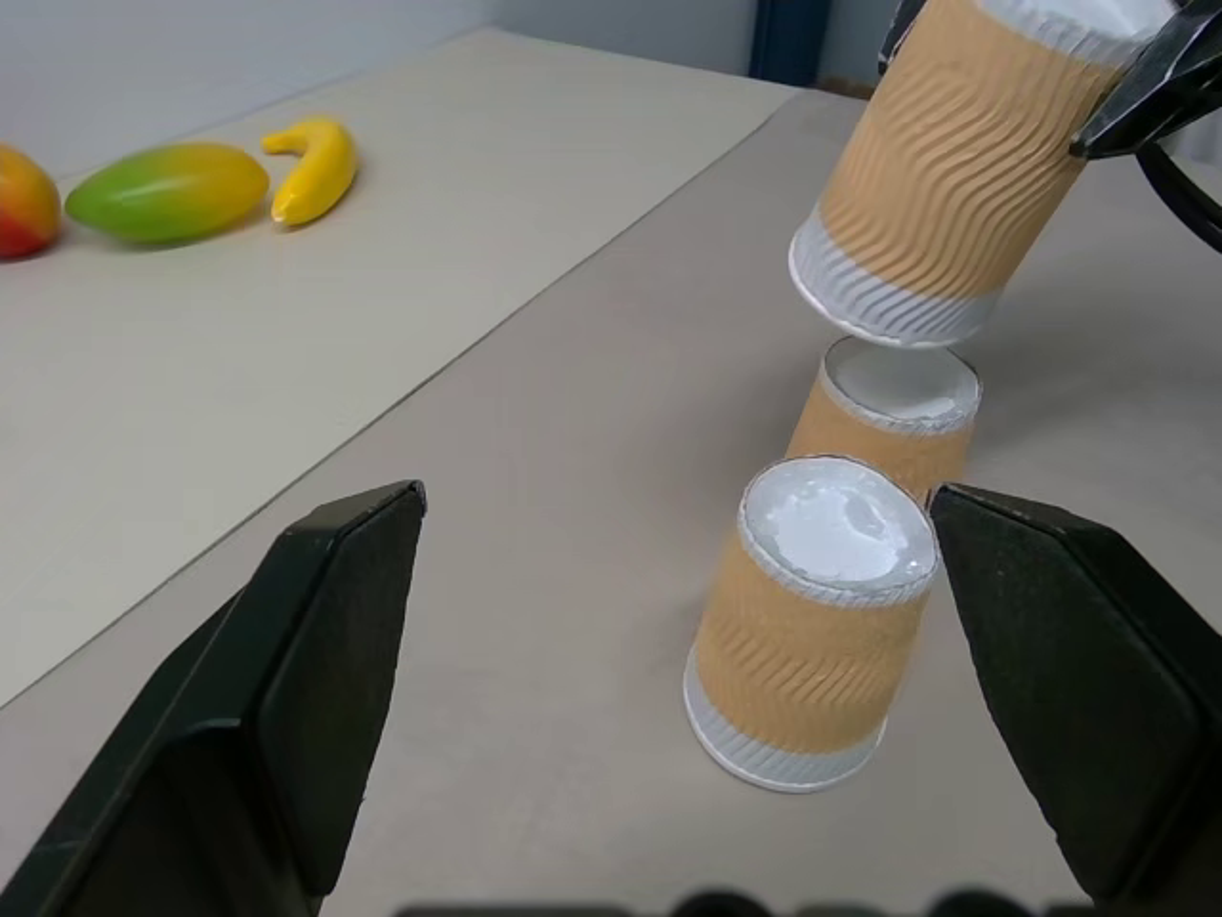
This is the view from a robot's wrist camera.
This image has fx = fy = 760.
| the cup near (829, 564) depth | 187 millimeters |
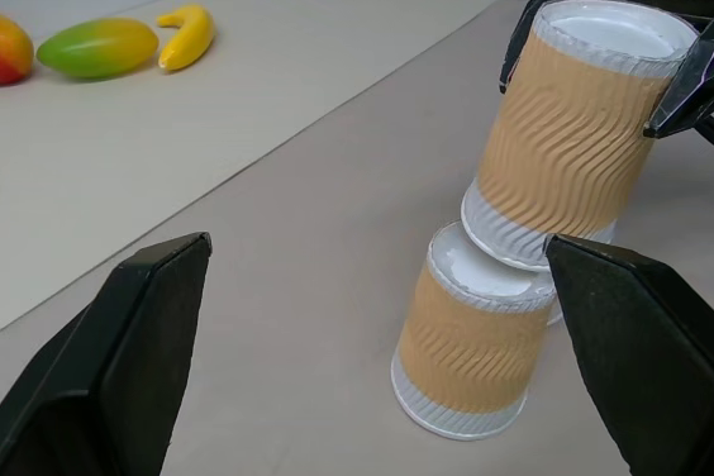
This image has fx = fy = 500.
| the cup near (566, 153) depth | 164 millimeters |
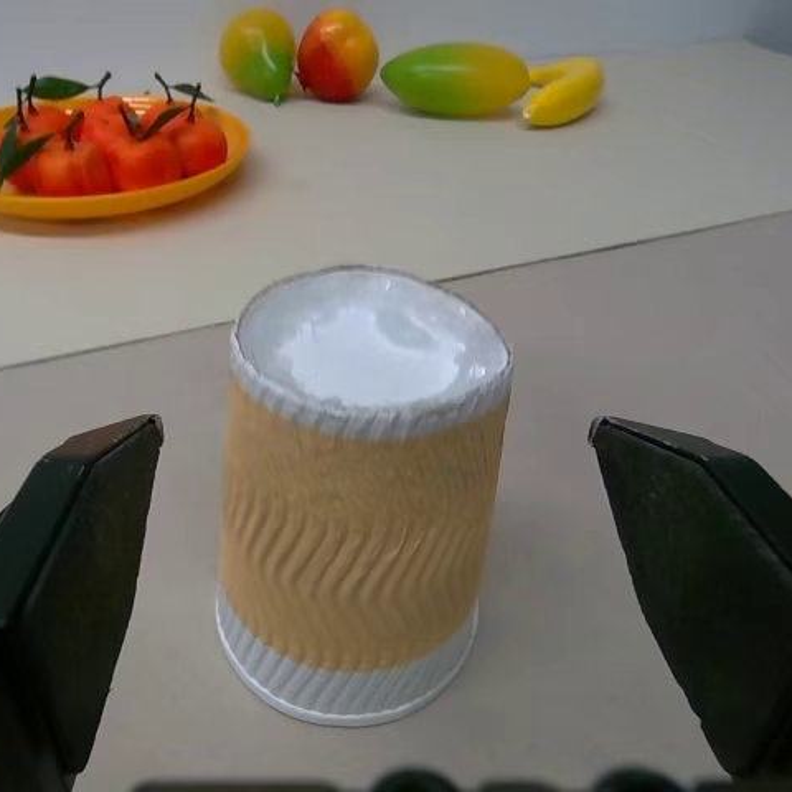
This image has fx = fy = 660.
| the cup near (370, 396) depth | 109 millimeters |
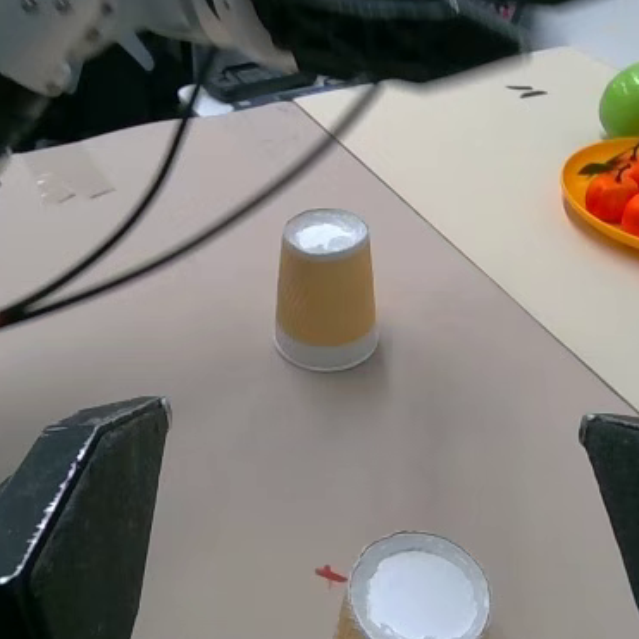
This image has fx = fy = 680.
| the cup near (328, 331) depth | 417 millimeters |
